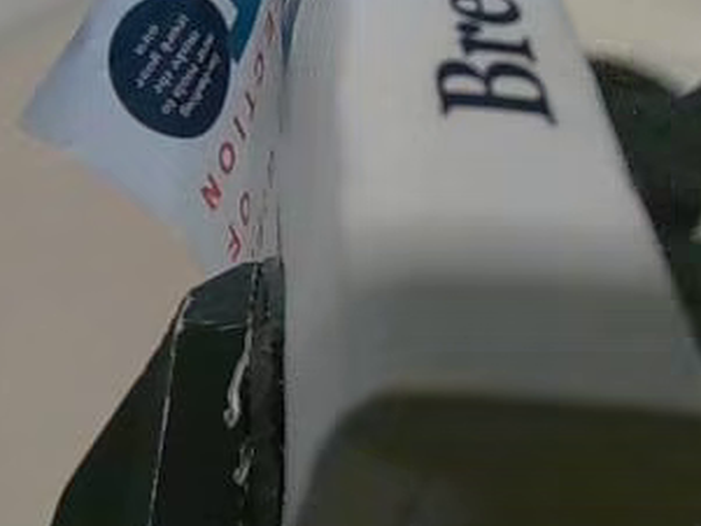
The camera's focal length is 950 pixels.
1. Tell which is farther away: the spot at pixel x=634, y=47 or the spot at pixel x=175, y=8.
The spot at pixel x=634, y=47
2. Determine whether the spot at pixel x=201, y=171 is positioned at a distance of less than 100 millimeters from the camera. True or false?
False
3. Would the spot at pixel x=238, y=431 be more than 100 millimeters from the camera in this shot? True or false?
False
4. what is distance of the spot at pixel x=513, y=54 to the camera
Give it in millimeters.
65 millimeters
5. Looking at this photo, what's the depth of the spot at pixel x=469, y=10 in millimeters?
66 millimeters
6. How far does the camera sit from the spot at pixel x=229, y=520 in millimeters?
63 millimeters
